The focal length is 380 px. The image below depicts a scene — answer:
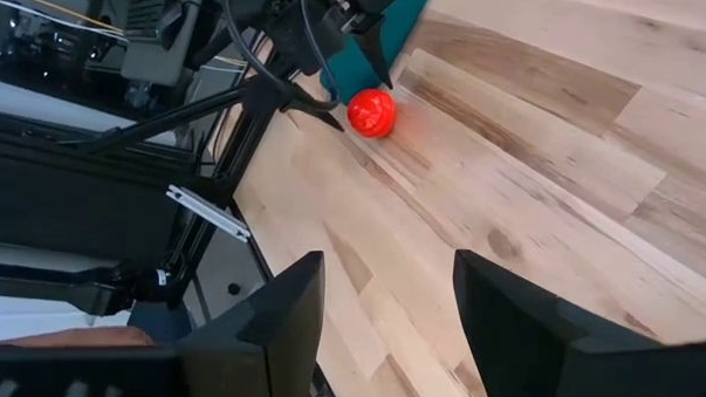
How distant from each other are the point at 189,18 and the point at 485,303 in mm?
991

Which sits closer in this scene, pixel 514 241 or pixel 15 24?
pixel 514 241

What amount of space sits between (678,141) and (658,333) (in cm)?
12.4

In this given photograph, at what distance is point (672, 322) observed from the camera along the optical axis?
228 mm

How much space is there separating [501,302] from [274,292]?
0.151ft

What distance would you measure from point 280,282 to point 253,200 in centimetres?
55.9

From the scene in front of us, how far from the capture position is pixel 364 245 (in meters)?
0.427

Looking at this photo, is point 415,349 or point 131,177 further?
point 131,177

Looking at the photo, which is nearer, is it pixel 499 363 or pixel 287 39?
pixel 499 363

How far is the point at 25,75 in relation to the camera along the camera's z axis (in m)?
2.806

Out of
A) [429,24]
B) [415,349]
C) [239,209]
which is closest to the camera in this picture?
[415,349]

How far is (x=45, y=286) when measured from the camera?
1.933 feet

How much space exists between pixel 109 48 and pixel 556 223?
360.9 cm

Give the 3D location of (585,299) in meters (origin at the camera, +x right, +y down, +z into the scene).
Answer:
(0.165, 0.071, 0.264)

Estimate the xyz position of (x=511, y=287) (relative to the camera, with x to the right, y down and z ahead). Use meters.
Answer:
(0.033, 0.019, 0.078)

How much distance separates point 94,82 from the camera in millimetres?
3094

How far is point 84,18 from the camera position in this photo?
2800mm

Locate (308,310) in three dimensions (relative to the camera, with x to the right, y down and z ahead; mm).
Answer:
(-10, 25, 83)

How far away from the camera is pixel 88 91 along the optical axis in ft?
10.025

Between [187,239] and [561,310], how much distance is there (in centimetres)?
75.6

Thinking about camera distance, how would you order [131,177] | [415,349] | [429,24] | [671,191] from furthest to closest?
[131,177], [429,24], [415,349], [671,191]

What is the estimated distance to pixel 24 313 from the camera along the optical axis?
2.034 m

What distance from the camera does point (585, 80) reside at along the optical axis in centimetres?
29.1
